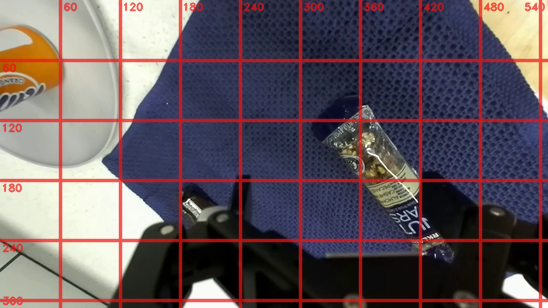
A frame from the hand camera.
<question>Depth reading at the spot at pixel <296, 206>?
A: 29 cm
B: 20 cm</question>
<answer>A</answer>
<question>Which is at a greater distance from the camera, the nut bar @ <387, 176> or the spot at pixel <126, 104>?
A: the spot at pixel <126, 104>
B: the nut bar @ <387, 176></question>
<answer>A</answer>
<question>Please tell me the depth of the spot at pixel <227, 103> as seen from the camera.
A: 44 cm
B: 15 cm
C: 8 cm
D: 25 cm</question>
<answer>D</answer>
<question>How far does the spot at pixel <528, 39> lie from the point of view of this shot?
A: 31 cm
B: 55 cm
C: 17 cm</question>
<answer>A</answer>
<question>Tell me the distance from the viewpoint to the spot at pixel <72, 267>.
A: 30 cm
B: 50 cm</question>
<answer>B</answer>
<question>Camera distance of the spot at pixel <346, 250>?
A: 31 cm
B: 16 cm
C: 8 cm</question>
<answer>A</answer>
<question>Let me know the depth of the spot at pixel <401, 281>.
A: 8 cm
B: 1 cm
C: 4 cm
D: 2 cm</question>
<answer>A</answer>
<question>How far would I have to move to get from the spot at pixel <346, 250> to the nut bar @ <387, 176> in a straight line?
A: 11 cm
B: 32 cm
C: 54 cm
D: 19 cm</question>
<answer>A</answer>
